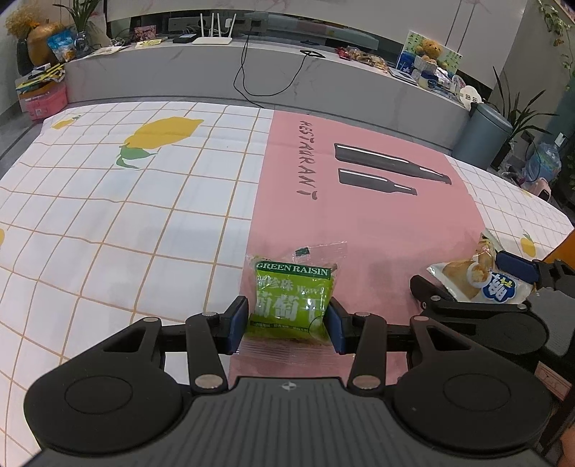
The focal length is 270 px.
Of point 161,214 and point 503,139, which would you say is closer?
point 161,214

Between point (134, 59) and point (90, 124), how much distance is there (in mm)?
1177

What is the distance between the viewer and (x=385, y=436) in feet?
0.141

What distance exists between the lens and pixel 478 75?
1.143m

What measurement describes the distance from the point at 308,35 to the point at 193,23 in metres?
0.649

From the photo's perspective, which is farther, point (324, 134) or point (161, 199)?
point (324, 134)

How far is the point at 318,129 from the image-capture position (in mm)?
340

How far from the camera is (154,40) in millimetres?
1042

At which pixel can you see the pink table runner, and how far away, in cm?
(359, 216), 24.6 cm

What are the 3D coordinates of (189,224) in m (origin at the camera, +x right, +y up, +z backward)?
(-0.080, 0.013, -0.206)

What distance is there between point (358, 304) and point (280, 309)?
0.075 meters

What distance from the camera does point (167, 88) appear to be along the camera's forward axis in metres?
1.158

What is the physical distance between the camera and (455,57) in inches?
42.71

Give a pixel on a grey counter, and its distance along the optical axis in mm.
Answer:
[252, 83], 1162 mm

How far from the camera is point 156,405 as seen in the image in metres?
0.048

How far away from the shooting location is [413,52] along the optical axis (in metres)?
1.120

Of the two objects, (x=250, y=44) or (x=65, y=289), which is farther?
(x=250, y=44)

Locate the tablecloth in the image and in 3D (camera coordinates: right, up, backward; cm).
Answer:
(108, 216), at (-15.8, 2.2, -19.6)

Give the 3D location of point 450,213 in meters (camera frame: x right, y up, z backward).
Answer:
(0.193, 0.032, -0.278)

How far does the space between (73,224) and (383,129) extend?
1.460m

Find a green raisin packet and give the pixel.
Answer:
(292, 302)

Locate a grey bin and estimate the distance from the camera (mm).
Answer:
[482, 137], 1070 mm
